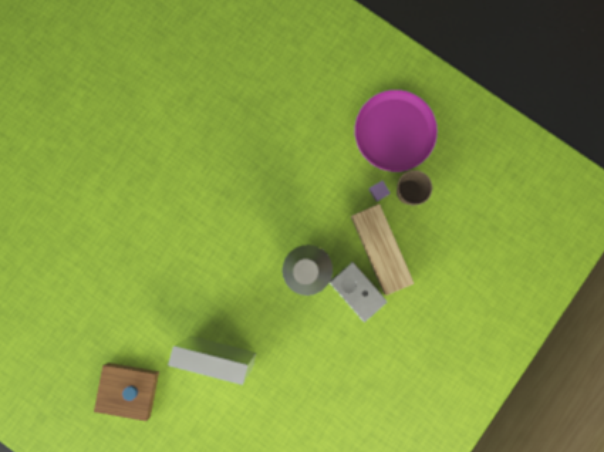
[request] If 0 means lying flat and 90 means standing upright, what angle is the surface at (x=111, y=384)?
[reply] roughly 0 deg
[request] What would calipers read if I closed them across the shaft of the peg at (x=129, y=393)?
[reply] roughly 2.0 cm
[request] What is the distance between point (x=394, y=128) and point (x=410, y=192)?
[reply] roughly 10.6 cm
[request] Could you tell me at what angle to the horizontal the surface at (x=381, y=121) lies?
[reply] roughly 0 deg
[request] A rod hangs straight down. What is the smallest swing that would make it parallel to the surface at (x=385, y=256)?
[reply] roughly 90 deg
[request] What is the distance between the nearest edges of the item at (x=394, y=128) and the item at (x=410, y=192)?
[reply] roughly 1.1 cm
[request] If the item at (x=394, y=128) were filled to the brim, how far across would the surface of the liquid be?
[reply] roughly 12.7 cm
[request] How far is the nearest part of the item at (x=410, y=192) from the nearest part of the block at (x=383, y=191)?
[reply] roughly 1.0 cm
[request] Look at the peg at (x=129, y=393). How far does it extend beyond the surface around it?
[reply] roughly 1.0 cm
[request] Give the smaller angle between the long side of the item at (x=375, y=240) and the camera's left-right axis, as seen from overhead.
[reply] roughly 67 deg
